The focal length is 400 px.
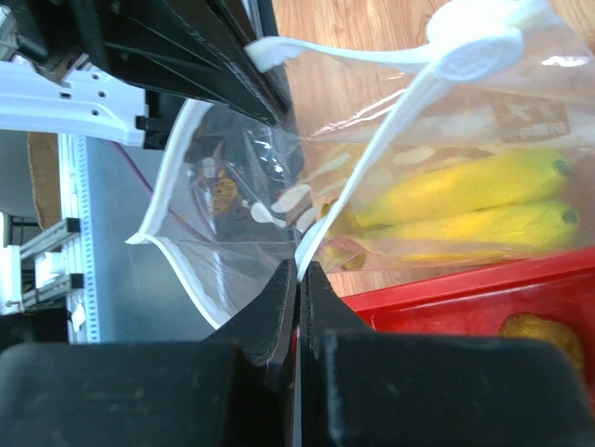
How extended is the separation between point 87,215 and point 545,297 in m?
0.767

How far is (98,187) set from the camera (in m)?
0.762

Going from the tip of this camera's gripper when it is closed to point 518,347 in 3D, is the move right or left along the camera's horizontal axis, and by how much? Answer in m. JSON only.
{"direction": "right", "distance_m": 0.019}

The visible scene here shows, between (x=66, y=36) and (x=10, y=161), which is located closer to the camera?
(x=66, y=36)

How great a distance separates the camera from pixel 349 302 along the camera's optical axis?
0.320m

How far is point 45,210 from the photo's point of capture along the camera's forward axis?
3.951 feet

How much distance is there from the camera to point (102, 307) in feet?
2.380

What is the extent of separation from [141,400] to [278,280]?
0.287 ft

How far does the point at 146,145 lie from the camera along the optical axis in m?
0.411

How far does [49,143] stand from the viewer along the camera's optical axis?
4.207ft

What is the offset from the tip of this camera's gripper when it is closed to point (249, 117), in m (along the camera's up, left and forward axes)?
(0.067, 0.023, 0.041)

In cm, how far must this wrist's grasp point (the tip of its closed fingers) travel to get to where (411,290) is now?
16.5

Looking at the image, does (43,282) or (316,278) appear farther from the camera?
(43,282)

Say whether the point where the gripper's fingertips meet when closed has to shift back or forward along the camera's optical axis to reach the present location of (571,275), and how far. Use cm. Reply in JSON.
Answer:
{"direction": "forward", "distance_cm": 12.6}

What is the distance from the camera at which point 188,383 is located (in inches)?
1.26

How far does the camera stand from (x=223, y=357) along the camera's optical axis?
0.117ft

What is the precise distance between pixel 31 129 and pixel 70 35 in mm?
249

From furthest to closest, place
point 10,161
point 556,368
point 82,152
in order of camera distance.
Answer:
point 10,161
point 82,152
point 556,368

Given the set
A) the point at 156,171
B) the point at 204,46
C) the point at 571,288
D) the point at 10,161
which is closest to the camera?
the point at 204,46

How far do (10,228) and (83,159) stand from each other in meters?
1.988

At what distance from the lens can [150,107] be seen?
15.17 inches

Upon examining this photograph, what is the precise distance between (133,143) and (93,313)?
1.540 feet

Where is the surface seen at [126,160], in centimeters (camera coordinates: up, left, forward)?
(10.9, 29.7, 69.3)

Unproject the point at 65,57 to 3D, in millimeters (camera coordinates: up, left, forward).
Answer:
(68, 95, 162)

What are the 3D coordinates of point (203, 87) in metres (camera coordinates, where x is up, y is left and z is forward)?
(0.063, 0.044, 0.185)

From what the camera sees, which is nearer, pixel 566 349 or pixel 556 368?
pixel 556 368

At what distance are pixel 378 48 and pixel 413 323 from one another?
0.903 feet
